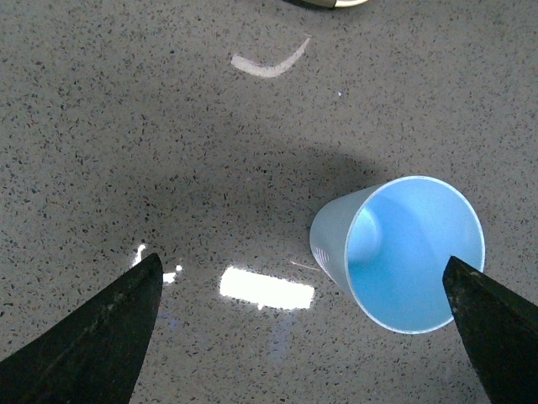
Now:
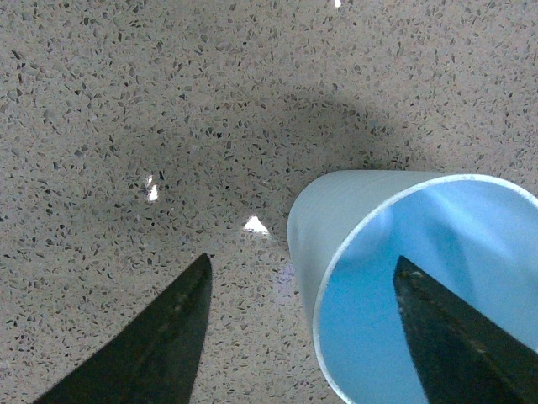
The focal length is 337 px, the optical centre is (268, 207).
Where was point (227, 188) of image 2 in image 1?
[268, 207]
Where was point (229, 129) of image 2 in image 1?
[271, 167]
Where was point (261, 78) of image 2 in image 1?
[293, 136]
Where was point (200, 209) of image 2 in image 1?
[249, 221]
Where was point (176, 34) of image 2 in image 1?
[241, 108]
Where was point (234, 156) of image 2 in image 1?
[274, 185]
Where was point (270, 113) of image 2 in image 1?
[298, 158]
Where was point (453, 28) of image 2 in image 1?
[411, 110]
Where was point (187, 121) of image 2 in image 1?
[244, 161]
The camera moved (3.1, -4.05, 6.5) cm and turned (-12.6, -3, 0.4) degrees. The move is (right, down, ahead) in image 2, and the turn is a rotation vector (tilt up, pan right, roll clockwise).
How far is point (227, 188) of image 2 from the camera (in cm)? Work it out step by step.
In image 1: (268, 207)
Lens distortion: small
Corrected for the turn = (268, 207) rotated by (12.6, 3, -0.4) degrees = (286, 132)
Disparity in x = 286 - 227 = 59 px
Pixels from centre = 286 - 268 = 18 px
Depth = (focal length * move right - pixels from centre * move ahead) / disparity = (337 * 3.1 - 18 * 6.5) / 59 = (1044.7 - 117) / 59 = 927.7 / 59 = 15.7 cm
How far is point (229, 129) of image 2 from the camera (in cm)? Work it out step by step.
In image 1: (271, 167)
Lens distortion: small
Corrected for the turn = (271, 167) rotated by (12.6, 3, -0.4) degrees = (289, 88)
Disparity in x = 289 - 229 = 60 px
Pixels from centre = 289 - 268 = 21 px
Depth = (focal length * move right - pixels from centre * move ahead) / disparity = (337 * 3.1 - 21 * 6.5) / 60 = (1044.7 - 136.5) / 60 = 908.2 / 60 = 15.1 cm
